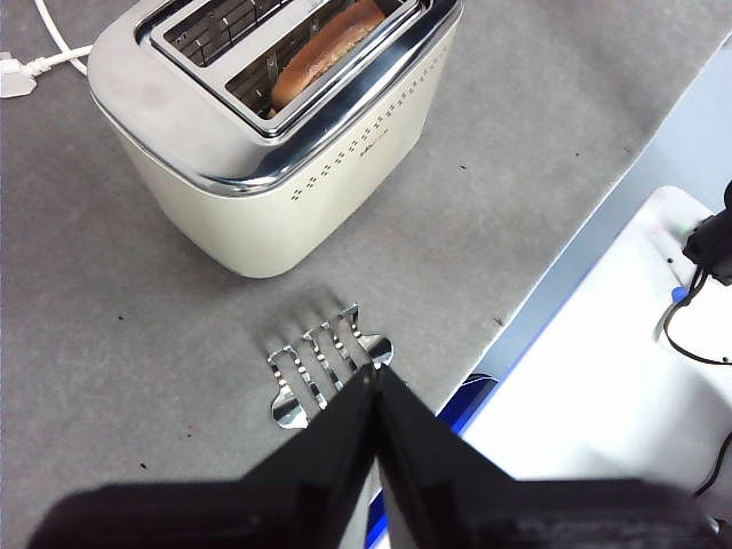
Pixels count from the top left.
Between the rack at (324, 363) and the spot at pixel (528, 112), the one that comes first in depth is the rack at (324, 363).
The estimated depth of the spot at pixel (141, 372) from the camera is 43cm.
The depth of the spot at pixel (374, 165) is 43cm.
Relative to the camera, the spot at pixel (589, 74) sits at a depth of 59cm.
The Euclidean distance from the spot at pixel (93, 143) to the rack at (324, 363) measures 30cm.
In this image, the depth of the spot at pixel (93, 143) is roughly 49cm.
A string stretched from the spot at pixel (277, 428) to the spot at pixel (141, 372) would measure 12cm.
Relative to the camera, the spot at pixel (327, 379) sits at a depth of 45cm.
